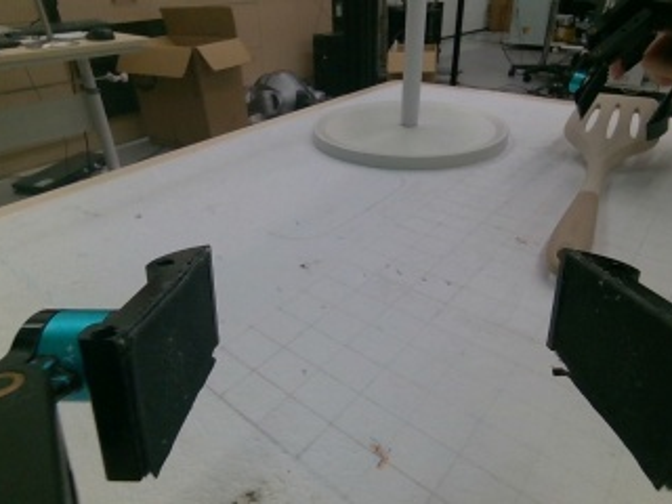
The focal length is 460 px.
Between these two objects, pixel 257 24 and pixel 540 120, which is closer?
pixel 540 120

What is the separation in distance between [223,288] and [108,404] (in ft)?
0.673

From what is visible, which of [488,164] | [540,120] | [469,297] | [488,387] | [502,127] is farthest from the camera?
[540,120]

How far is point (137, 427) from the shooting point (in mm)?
69

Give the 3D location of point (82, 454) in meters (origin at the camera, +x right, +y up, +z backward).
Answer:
(-0.099, -0.079, -0.178)

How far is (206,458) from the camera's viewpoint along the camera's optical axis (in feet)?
0.572

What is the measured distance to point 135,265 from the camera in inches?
11.61

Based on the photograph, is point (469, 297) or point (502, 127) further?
point (502, 127)

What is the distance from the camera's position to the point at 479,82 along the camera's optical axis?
3388mm

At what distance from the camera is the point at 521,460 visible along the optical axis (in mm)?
169

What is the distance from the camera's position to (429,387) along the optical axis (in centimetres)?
20.1

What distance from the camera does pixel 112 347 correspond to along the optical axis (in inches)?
2.58

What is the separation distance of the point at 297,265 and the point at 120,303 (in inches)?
4.11

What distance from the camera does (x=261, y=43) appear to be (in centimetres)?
294.6

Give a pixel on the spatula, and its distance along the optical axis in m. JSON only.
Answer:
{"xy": [591, 179], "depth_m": 0.378}

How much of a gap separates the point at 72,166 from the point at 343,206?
6.928 feet

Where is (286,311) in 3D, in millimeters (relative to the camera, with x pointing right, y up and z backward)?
(-27, -33, -249)

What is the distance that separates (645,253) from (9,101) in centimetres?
222.0
